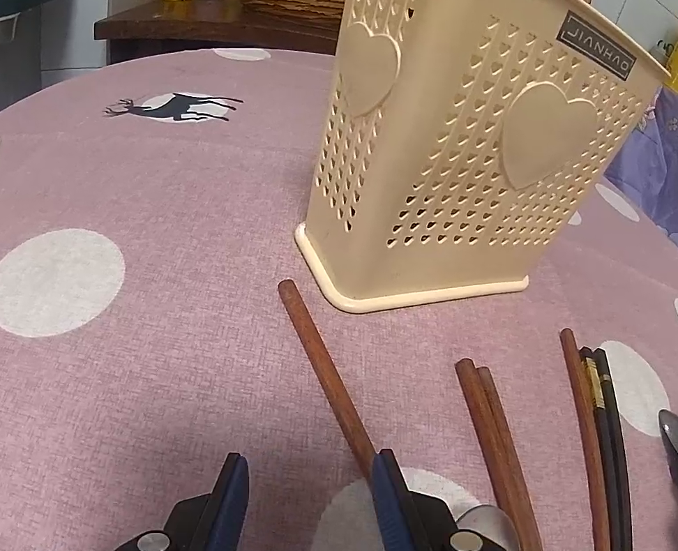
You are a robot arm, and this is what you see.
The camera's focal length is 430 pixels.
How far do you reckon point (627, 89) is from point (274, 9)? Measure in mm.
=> I'd say 707 millimetres.
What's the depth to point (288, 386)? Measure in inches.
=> 6.0 inches.
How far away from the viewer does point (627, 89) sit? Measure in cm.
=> It's 14.0 centimetres away.
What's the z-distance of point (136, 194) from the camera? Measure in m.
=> 0.218 metres or so.
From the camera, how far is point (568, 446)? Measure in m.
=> Around 0.165 metres.
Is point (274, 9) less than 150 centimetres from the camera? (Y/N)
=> Y
